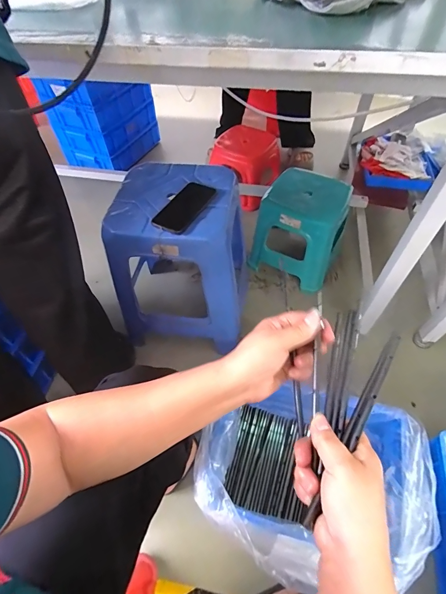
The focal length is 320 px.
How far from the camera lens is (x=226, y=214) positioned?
0.70 m

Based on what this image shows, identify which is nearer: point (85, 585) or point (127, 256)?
point (85, 585)

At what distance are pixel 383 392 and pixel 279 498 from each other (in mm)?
600

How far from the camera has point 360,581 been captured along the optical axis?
0.24 meters

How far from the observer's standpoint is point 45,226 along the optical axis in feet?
1.28

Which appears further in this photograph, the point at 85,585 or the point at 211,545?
the point at 211,545

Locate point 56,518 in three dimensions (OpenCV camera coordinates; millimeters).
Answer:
(-177, 236, 338)

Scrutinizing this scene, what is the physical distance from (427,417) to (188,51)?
1.17 m

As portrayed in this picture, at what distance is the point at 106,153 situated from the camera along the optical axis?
54.43 inches

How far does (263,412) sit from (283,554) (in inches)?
12.20

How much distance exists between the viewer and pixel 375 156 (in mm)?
1178

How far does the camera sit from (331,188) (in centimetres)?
98.7

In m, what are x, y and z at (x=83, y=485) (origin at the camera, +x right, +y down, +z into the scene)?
(-0.148, 0.200, 0.336)

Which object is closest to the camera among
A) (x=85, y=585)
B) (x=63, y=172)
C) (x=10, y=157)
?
(x=10, y=157)

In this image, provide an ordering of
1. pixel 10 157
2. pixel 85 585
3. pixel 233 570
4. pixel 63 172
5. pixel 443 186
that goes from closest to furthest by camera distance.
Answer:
pixel 10 157
pixel 85 585
pixel 443 186
pixel 233 570
pixel 63 172

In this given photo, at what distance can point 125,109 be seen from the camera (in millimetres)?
1352

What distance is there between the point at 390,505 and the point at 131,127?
1641 millimetres

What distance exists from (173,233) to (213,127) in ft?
3.87

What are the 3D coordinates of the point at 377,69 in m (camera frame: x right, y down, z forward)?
(0.172, -0.253, 0.353)

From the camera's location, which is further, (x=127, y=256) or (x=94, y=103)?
(x=94, y=103)

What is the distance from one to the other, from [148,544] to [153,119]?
1.64 m

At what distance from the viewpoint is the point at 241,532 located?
1.959 feet

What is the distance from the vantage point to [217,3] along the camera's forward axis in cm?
58.9
